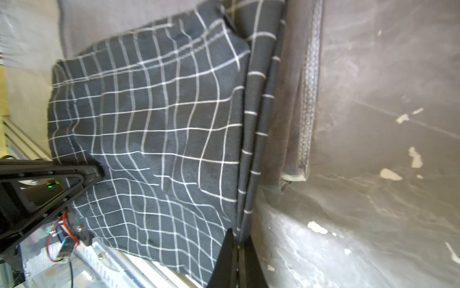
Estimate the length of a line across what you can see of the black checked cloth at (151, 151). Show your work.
Real size ≈ 22.5 cm
Endpoints: (135, 255), (173, 16)
Apparent size = √((173 − 135)² + (255 − 16)²) = 242 px
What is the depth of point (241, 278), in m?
0.064
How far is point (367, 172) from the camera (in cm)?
9.7
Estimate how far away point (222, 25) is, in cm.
8.5
